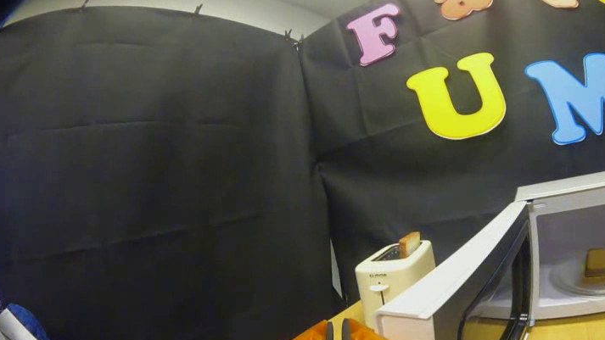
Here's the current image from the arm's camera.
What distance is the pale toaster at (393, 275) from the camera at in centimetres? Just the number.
46.2
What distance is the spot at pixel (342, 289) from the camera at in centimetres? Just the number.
110.4
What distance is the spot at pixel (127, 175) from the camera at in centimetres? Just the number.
69.9
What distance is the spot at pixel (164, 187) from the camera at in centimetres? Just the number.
76.3
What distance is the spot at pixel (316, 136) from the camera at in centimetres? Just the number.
118.8
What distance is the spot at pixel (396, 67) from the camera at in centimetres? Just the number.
95.1
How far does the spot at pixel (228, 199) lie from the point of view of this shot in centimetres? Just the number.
88.4
